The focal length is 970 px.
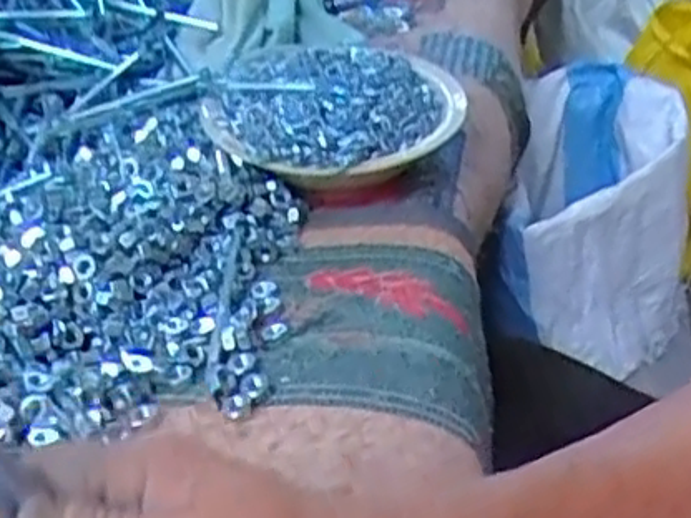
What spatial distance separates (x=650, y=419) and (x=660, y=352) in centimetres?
51.0

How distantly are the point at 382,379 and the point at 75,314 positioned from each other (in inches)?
6.35

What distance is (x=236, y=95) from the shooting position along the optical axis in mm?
645

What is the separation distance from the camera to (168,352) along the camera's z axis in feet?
1.614

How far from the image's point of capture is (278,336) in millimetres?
499

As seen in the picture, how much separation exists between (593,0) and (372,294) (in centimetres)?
95.6

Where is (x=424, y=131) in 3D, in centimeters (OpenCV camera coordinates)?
(5.0, -8.1, 61.3)

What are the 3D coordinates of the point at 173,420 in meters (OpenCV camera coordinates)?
(-0.081, 0.076, 0.456)

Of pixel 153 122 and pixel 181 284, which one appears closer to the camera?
pixel 181 284

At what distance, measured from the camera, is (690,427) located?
1.139 ft

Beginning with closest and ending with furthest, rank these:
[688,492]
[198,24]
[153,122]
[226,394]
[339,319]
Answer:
[688,492]
[226,394]
[339,319]
[153,122]
[198,24]

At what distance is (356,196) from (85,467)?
0.338m

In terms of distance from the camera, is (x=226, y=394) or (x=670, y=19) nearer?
(x=226, y=394)

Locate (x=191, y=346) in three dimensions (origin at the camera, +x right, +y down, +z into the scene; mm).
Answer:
(-78, 44, 495)

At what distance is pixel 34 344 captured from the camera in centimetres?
47.0

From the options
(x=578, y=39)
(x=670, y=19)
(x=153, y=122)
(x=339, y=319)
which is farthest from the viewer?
(x=578, y=39)

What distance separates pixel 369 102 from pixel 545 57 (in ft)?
2.239

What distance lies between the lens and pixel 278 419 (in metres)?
0.447

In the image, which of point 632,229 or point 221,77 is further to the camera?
point 632,229

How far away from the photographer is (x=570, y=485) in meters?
0.322

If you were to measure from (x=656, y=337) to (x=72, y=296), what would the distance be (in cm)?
53.0

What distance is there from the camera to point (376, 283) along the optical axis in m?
0.536

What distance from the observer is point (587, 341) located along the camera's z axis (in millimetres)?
792
